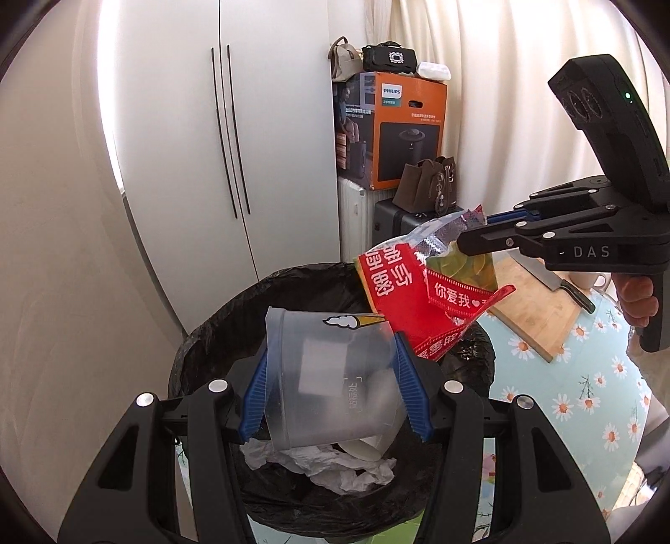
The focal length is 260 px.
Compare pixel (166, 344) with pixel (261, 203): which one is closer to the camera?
pixel (166, 344)
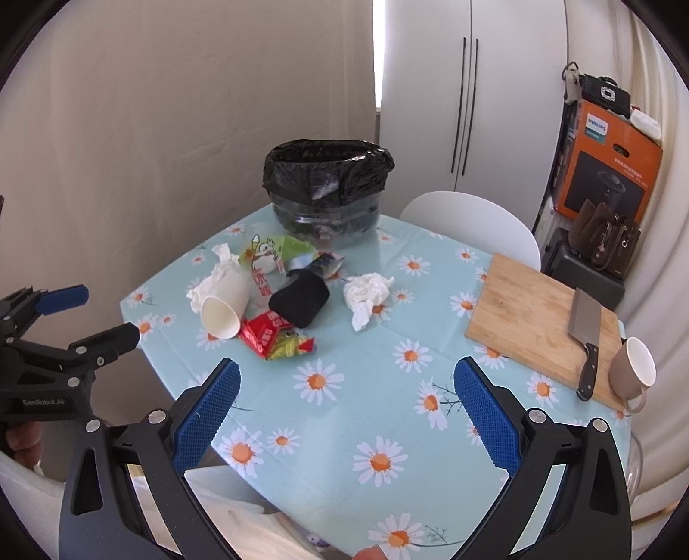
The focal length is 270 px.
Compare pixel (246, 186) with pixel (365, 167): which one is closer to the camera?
pixel (365, 167)
